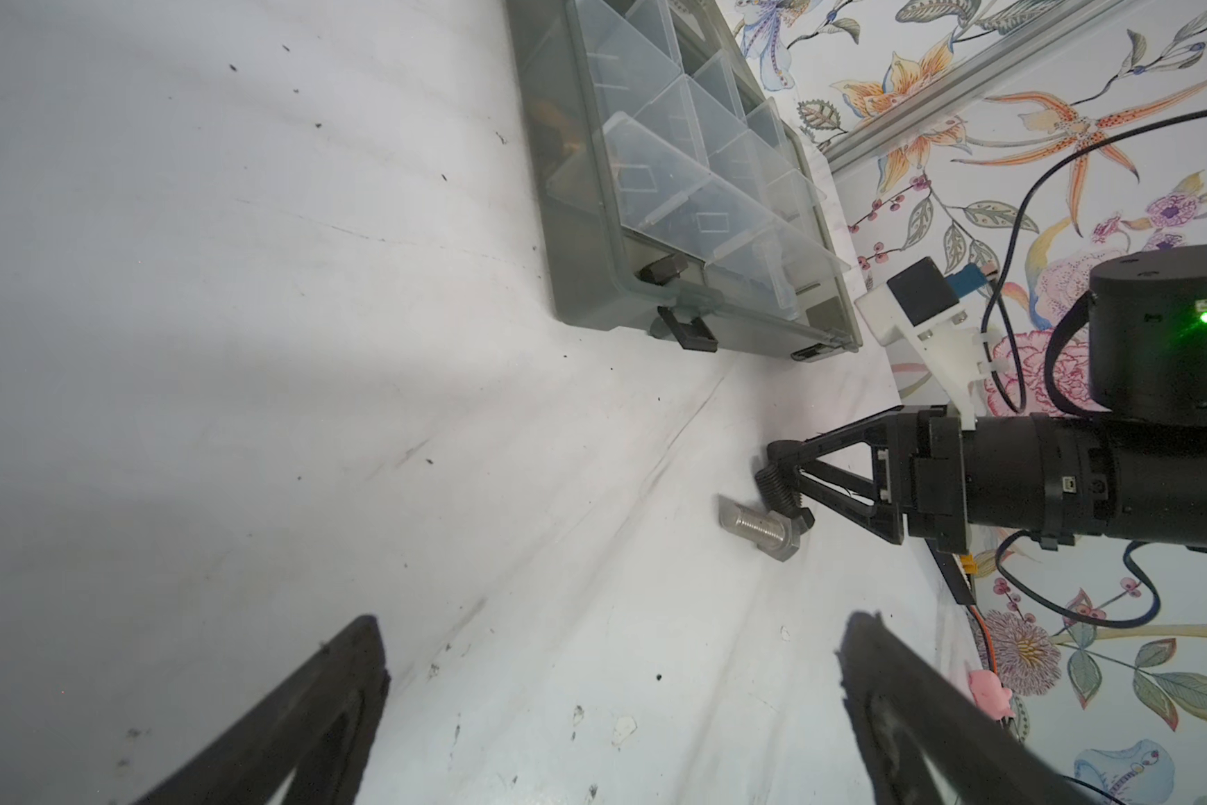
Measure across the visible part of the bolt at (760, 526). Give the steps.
Real size: about 5.3 cm
Opposite edges: (719, 503), (798, 548)
Apparent size = sqrt((798 - 719)^2 + (548 - 503)^2) = 91 px
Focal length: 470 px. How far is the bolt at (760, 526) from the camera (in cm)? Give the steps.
Depth = focal length * real size / apparent size = 470 * 5.3 / 91 = 27.4 cm
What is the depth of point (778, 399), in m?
0.360
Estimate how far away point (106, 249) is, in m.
0.113
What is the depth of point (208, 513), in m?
0.113
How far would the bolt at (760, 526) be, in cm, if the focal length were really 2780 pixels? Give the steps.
Depth = focal length * real size / apparent size = 2780 * 5.3 / 91 = 161.9 cm
